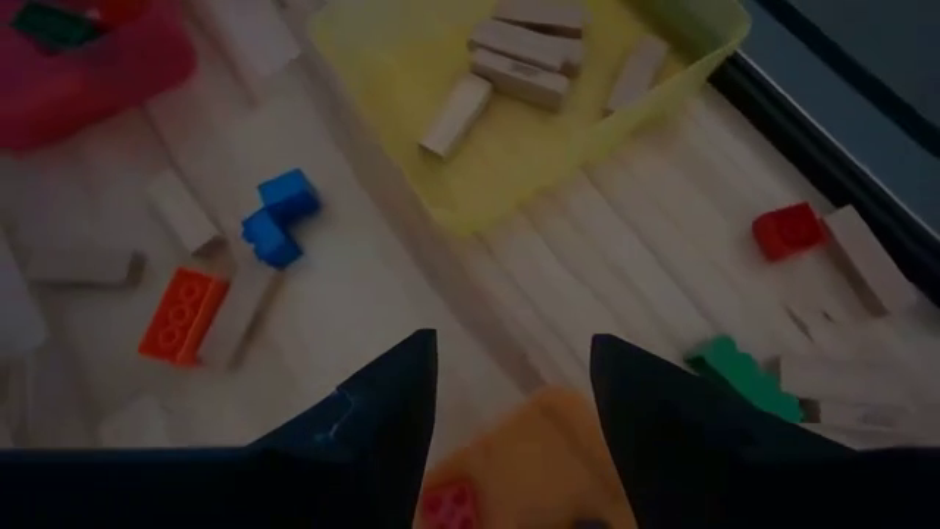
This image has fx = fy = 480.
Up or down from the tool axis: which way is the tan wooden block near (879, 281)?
down

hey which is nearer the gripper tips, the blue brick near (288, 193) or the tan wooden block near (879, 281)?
blue brick

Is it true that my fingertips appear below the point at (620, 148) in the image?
yes

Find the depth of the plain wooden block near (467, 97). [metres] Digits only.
0.366

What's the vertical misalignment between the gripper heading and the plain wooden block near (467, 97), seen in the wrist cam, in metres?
0.049 up

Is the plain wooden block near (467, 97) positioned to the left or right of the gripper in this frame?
left

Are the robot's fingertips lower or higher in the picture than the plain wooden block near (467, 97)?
lower

